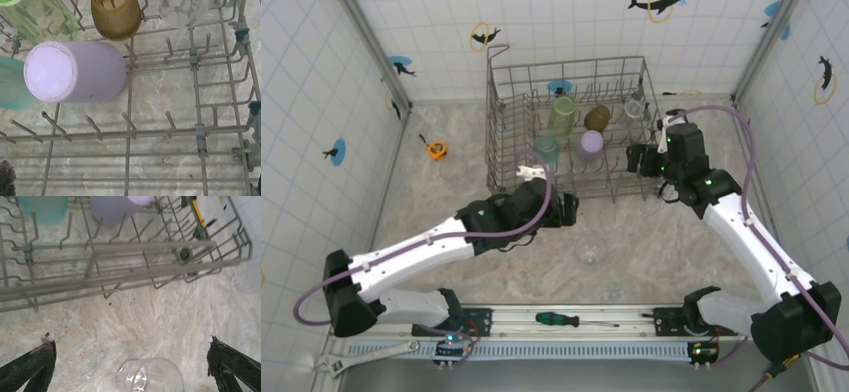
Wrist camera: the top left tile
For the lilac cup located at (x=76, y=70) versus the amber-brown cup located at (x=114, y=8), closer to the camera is the lilac cup.
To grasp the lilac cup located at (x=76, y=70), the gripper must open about 2.5 inches.
